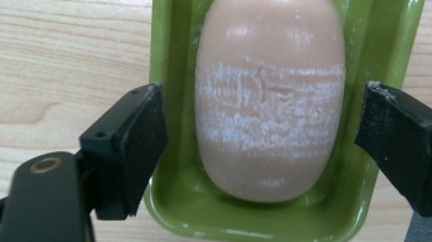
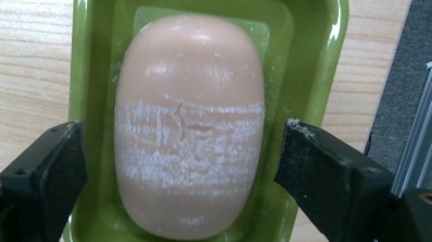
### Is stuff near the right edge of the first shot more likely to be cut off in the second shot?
No

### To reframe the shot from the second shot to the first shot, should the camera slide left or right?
Left

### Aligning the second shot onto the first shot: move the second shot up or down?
Up

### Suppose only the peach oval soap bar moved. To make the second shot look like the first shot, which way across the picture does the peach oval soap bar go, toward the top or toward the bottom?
Toward the top

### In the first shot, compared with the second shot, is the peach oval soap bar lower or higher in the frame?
Higher

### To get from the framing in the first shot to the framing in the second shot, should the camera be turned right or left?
Right

